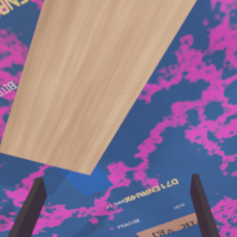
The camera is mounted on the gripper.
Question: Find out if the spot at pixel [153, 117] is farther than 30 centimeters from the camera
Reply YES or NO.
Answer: NO

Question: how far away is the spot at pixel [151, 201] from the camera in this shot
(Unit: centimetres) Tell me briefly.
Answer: The depth is 20.8 centimeters.

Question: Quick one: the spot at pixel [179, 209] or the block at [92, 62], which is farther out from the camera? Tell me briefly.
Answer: I'd go with the spot at pixel [179, 209].

